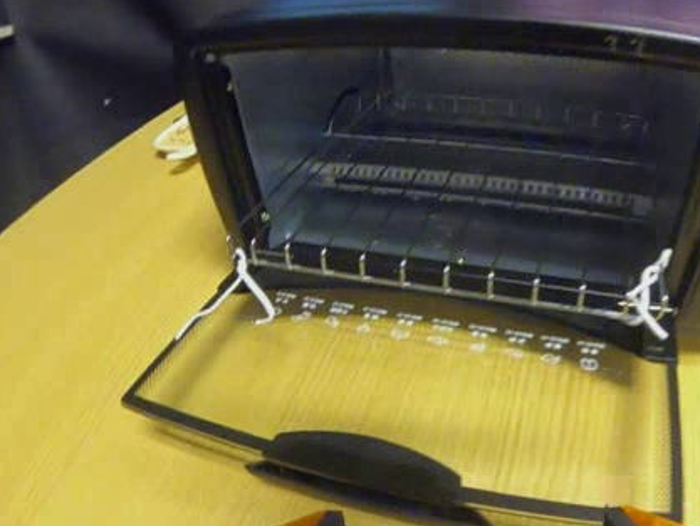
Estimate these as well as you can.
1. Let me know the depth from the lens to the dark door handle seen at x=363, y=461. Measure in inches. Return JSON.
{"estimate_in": 9.3}
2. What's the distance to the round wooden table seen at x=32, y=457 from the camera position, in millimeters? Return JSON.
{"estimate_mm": 292}
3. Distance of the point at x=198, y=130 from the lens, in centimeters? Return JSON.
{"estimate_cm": 29.6}
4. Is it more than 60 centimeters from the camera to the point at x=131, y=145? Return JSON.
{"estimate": true}
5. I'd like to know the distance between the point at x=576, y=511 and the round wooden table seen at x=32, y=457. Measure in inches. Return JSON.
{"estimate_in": 12.6}
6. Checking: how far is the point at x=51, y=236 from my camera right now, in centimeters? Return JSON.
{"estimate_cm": 53.5}
